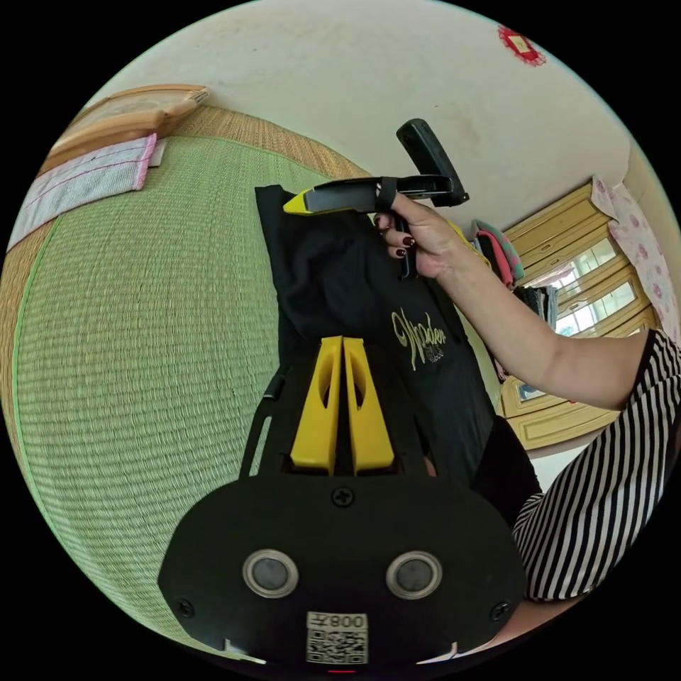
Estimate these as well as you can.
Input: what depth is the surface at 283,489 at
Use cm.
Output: 4.8
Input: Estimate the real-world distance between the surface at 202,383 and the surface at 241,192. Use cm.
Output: 28.6
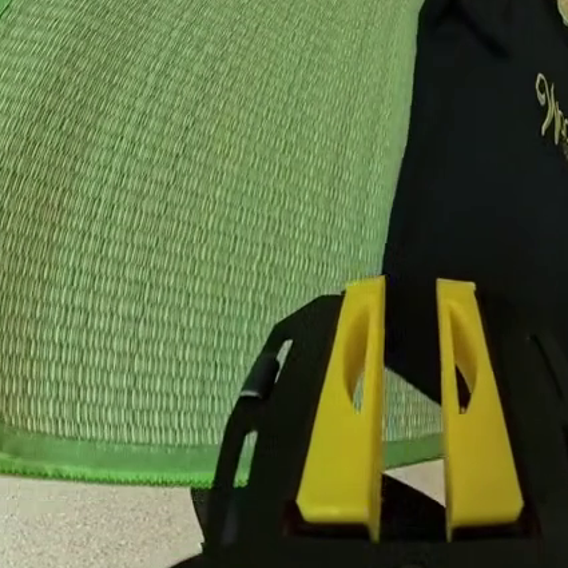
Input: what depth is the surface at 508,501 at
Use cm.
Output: 5.2
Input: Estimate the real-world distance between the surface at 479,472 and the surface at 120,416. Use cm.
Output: 17.2
